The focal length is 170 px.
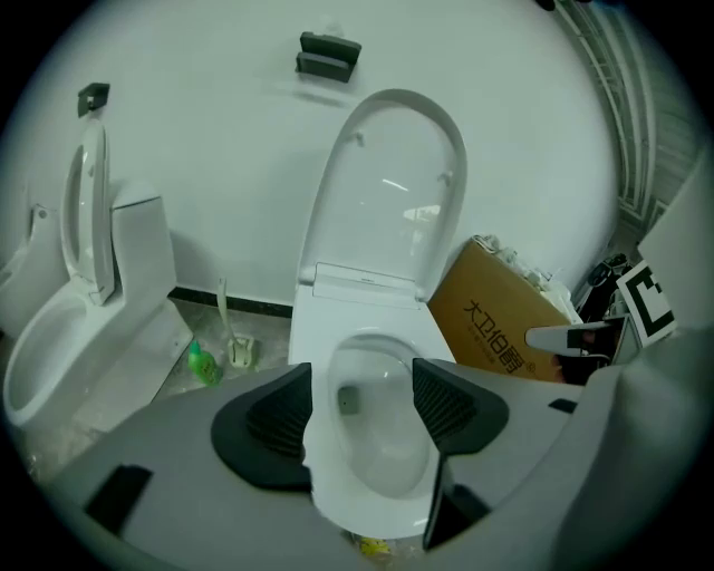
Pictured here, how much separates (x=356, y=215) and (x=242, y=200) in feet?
1.42

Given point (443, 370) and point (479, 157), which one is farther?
point (479, 157)

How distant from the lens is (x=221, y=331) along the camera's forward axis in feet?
2.15

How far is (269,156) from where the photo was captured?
1.410 ft

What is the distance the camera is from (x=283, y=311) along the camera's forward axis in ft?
2.68

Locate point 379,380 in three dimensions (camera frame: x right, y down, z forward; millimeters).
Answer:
(64, 301, 469)

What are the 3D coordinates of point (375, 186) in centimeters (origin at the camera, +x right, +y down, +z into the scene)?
(4.0, -22.9, 37.3)

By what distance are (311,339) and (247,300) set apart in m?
0.65

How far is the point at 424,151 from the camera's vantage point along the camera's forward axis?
351mm

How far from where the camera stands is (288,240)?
0.61 metres

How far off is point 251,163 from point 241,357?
2.288 ft

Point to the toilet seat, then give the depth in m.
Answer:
(392,189), 0.382 m

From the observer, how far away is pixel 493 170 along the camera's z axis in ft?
1.71

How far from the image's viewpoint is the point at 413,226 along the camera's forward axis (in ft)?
1.43

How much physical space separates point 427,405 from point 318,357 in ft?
0.78

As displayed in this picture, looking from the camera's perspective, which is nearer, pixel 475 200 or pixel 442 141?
pixel 442 141

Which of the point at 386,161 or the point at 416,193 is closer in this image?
the point at 386,161

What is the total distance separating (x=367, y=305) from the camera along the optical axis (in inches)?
16.28
